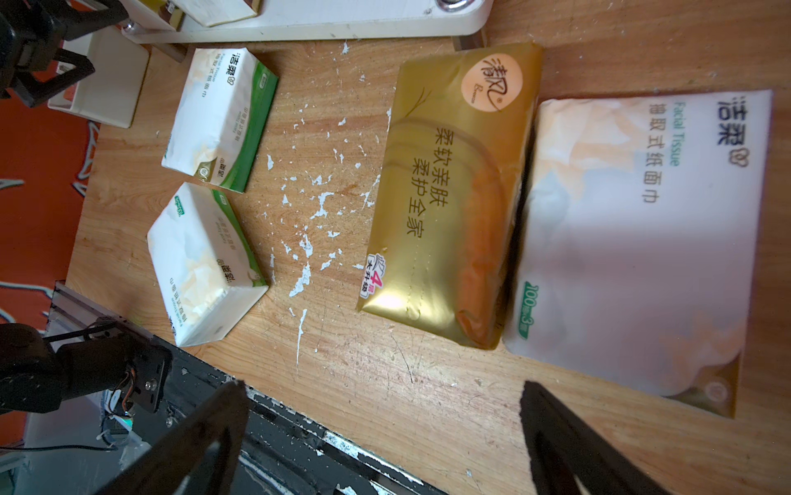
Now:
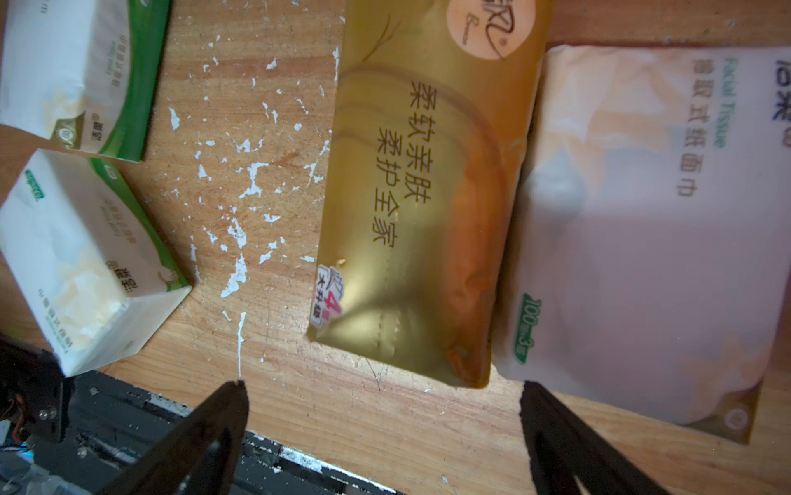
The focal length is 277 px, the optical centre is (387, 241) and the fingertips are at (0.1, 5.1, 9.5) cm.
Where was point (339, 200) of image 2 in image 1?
[384, 207]
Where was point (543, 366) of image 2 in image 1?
[542, 343]
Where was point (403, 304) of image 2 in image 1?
[427, 278]
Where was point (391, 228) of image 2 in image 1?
[420, 224]
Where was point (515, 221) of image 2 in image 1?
[520, 228]
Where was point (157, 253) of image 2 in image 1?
[248, 258]
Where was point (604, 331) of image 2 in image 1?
[591, 312]
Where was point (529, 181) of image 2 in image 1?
[529, 196]
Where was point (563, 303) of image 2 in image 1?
[556, 290]
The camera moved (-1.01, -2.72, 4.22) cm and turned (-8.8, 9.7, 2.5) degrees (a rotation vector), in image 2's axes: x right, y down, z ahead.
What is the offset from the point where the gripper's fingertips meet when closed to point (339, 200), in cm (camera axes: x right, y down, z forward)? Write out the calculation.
In image 1: (384, 207)
Lens distortion: small
Without the rotation = (384, 207) rotated by (8.8, -9.7, -2.5) degrees = (333, 163)
Shift in y = 163 − 200 = -37 px
Pixels from centre = 163 − 241 = -78 px
Depth = (focal length × move down − pixels from centre × move ahead) ÷ shift = (277 × (-2.72) − (-78) × 4.22) ÷ (-37) = (-753.44 − (-329.16)) ÷ (-37) = -424.28 ÷ (-37) = 11.5 cm
Right of the camera = (x − centre x) × depth ÷ focal length = (339 − 387) × 11.5 ÷ 277 = -2.0 cm
Down from the camera = (y − centre y) × depth ÷ focal length = (200 − 241) × 11.5 ÷ 277 = -1.7 cm
Offset = (right, down, depth) − fingertips = (-2.0, -1.7, 11.5) − (0.1, 5.1, 9.5) = (-2.1, -6.8, 2.0) cm
Between the fingers? no
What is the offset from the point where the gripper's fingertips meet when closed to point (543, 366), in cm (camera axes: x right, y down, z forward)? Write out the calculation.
In image 1: (542, 343)
Lens distortion: small
Without the rotation = (542, 343) rotated by (8.8, -9.7, -2.5) degrees = (483, 286)
Shift in y = 286 − 366 = -80 px
Pixels from centre = 286 − 241 = 45 px
Depth = (focal length × move down − pixels from centre × move ahead) ÷ shift = (277 × (-2.72) − 45 × 4.22) ÷ (-80) = (-753.44 − 189.9) ÷ (-80) = -943.34 ÷ (-80) = 11.8 cm
Right of the camera ≈ 6.7 cm
Down from the camera ≈ 5.0 cm
Offset = (right, down, depth) − fingertips = (6.7, 5.0, 11.8) − (0.1, 5.1, 9.5) = (6.6, -0.1, 2.3) cm
Between the fingers? no
